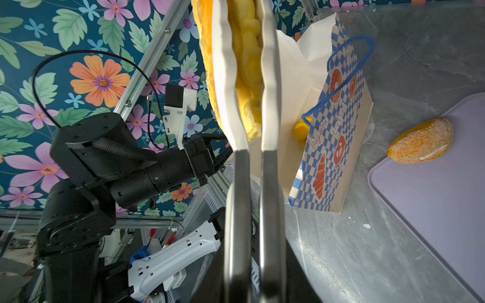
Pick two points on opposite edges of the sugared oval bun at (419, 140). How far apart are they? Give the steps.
Actual span ≈ 6.6 cm
Edges: (414, 127), (428, 160)
Apparent span = sqrt((428 - 414)^2 + (160 - 127)^2) = 36 px
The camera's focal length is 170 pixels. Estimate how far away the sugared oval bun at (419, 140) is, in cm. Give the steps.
Depth = focal length * actual span / apparent span = 170 * 6.6 / 36 = 31.2 cm
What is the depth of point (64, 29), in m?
0.363
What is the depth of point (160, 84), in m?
0.517
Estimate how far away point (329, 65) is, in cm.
23.4
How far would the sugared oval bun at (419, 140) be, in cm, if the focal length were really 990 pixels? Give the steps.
Depth = focal length * actual span / apparent span = 990 * 6.6 / 36 = 181.5 cm
